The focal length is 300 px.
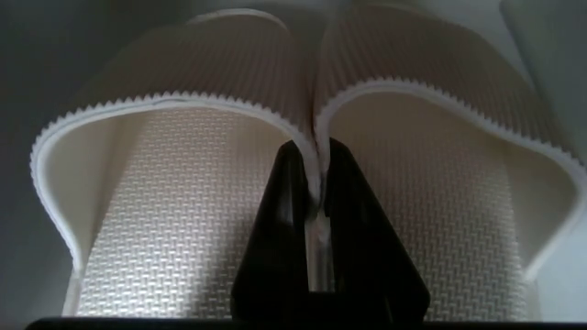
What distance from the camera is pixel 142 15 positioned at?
219mm

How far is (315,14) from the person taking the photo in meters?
0.21

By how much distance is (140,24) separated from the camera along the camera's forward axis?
220mm

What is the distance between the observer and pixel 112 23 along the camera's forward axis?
0.22 m

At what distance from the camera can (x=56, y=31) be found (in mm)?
217

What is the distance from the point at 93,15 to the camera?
0.22 m

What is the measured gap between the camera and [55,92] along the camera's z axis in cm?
20.8

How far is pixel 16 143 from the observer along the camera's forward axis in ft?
0.65
